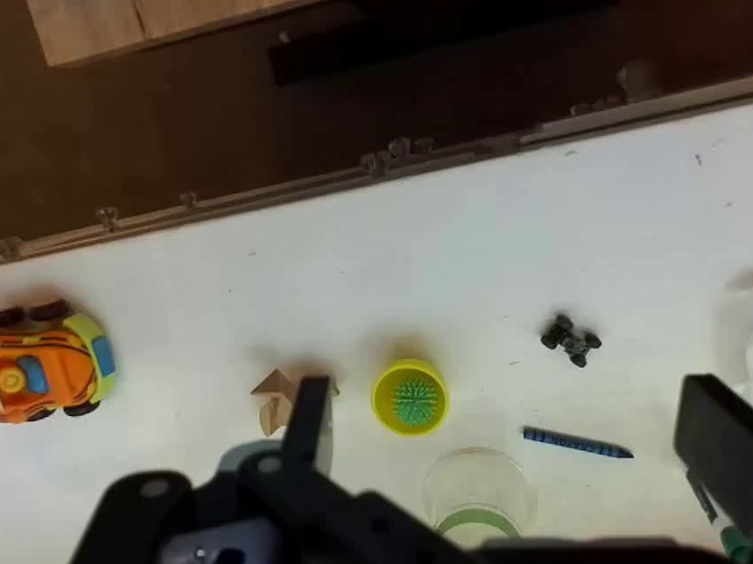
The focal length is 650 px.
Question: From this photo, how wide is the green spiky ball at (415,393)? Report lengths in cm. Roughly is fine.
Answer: 3 cm

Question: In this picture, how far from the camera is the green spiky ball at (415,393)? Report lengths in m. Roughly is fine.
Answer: 0.48 m

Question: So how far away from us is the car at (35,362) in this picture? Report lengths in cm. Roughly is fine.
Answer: 50 cm

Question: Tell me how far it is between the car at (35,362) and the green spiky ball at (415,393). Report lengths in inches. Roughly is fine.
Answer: 11 in

